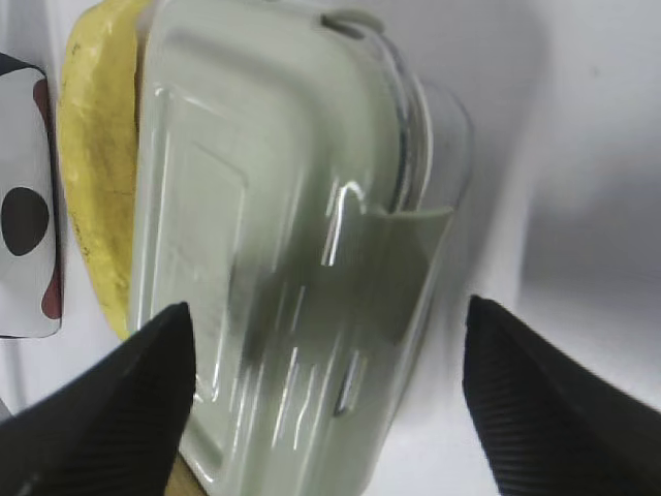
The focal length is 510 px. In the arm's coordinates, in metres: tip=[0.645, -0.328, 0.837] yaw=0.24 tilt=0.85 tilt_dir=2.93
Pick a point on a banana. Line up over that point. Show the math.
Banana: pixel (98, 155)
Spot straight below the gripper: (328, 335)
Error right in the image ≈ -0.200 m
Error up in the image ≈ 0.051 m
Image right, in the arm's axes = (cos(yaw), sin(yaw)) = (cos(0.24), sin(0.24)) = (0.971, 0.238)
Image up, in the arm's axes = (-sin(yaw), cos(yaw)) = (-0.238, 0.971)
Move = error right × image right + error up × image up = -0.200 × (0.971, 0.238) + 0.051 × (-0.238, 0.971) = (-0.206, 0.002) m
Goal = tip + move = (0.645, -0.328) + (-0.206, 0.002) = (0.439, -0.326) m
Distance to move = √((-0.206)² + 0.002²) = 0.206 m
Lined up before moving (within 0.02 m)? 0.206 ≥ 0.02, so no
